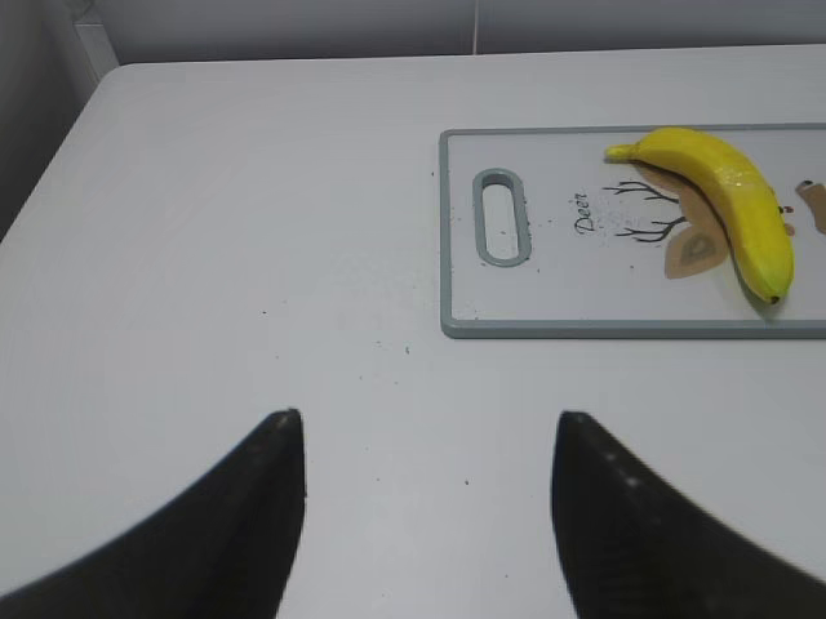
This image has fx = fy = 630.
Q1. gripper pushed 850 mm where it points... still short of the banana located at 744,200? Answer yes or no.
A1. no

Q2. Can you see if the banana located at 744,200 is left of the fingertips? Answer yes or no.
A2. no

